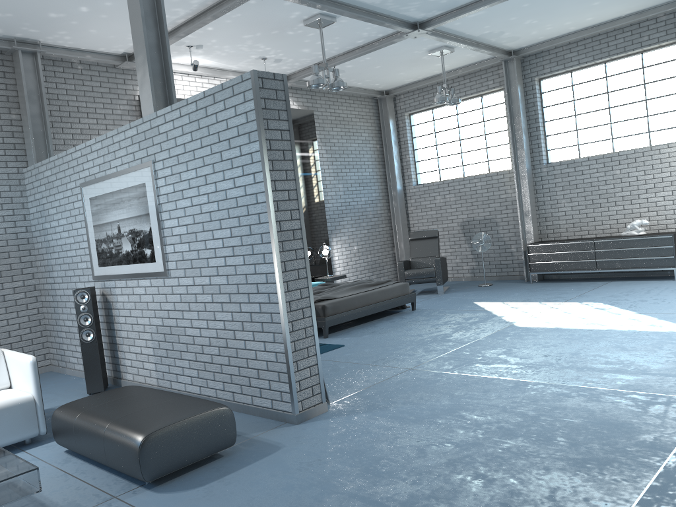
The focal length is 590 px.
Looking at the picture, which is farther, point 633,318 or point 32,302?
point 32,302

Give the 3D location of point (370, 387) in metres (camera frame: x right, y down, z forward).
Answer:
(0.27, 1.11, 4.85)

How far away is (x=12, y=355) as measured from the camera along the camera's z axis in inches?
184

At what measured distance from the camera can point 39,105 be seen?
7.11 meters

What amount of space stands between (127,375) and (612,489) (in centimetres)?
462

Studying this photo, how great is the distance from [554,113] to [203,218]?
762cm

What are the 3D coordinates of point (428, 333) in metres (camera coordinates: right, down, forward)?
(1.05, 0.93, 6.84)

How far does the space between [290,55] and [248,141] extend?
5.14 metres

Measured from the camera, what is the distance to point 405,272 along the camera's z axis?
1016 centimetres

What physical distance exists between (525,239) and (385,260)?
2949 millimetres

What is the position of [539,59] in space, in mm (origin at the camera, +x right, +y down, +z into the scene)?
(3440, -3327, 10018)

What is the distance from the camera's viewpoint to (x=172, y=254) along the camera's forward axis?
16.5ft

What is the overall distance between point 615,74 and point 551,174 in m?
1.83

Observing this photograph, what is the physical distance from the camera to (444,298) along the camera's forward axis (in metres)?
9.51

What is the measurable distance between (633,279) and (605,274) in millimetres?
597

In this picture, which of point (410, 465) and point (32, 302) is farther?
point (32, 302)

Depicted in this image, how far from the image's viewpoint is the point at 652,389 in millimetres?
4012

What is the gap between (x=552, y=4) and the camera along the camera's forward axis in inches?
312

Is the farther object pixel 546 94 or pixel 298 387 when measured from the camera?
pixel 546 94

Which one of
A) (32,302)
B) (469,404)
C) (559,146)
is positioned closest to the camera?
(469,404)

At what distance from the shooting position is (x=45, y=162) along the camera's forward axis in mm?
6640

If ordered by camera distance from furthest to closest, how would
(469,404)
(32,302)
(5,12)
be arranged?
(32,302) > (5,12) > (469,404)

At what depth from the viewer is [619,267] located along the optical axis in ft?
29.6
